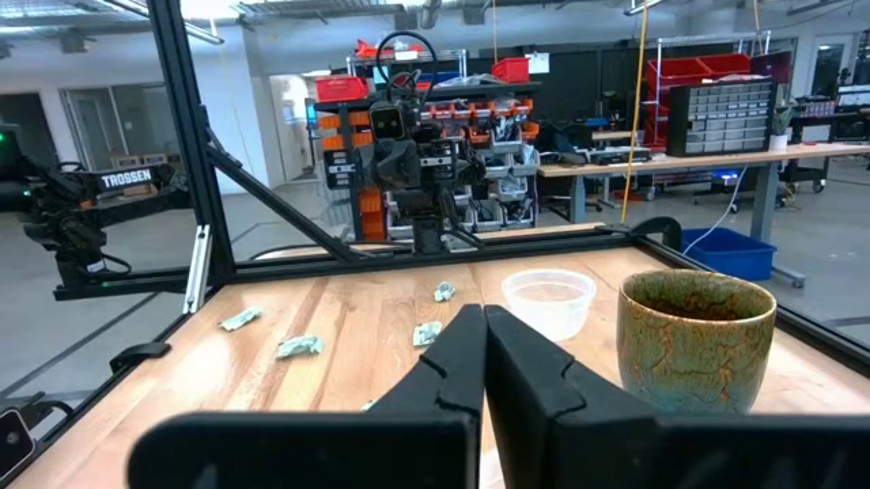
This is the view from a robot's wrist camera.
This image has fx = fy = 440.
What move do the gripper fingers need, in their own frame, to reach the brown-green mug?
right by 6 inches, down by 5 inches and forward by 6 inches
